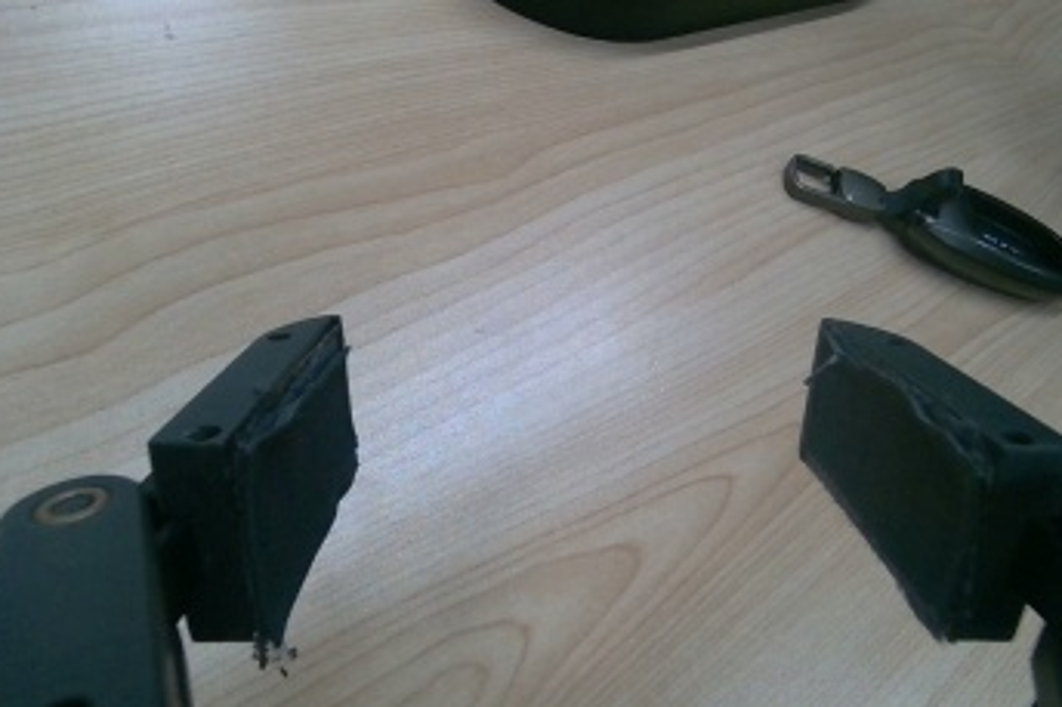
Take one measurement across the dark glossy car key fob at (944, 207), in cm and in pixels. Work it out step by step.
Real span ≈ 3.7 cm
Endpoints: (922, 254), (961, 173)
Span in the image = √((961 - 922)² + (254 - 173)²) = 90 px
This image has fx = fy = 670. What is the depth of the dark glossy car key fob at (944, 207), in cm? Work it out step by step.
Distance from the camera = focal length × real span / span in the image = 670 × 3.7 / 90 = 27.5 cm
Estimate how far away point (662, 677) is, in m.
0.165
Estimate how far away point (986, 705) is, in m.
0.190
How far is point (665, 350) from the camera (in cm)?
21.3
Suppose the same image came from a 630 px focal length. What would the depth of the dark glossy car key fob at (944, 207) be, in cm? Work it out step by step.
Distance from the camera = focal length × real span / span in the image = 630 × 3.7 / 90 = 25.9 cm
